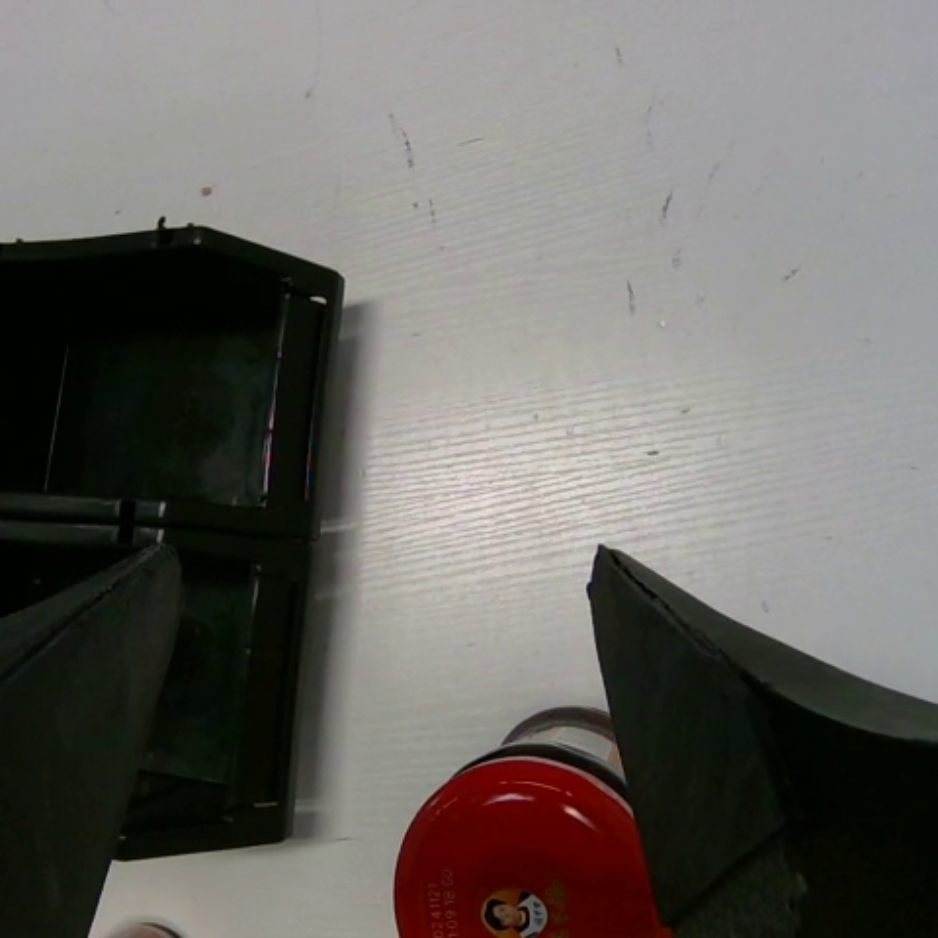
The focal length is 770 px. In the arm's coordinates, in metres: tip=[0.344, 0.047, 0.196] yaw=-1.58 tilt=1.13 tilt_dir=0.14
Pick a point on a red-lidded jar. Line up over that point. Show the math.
Red-lidded jar: at (526, 849)
Where the gripper would land: (533, 610)
Gap right in the picture ~ 0.018 m
Gap up in the picture ~ -0.062 m
Picture right, in the arm's axes = (cos(yaw), sin(yaw)) = (cos(-1.58), sin(-1.58)) = (-0.009, -1.000)
Picture up, in the arm's axes = (-sin(yaw), cos(yaw)) = (1.000, -0.009)
Move = gap right * picture right + gap up * picture up = 0.018 * (-0.009, -1.000) + (-0.062) * (1.000, -0.009) = (-0.062, -0.017) m
Goal = tip + move = (0.344, 0.047) + (-0.062, -0.017) = (0.282, 0.030) m
Length of the move = sqrt((-0.062)**2 + (-0.017)**2) = 0.064 m
Lined up to begin with (within 0.02 m)? 0.064 >= 0.02, so no
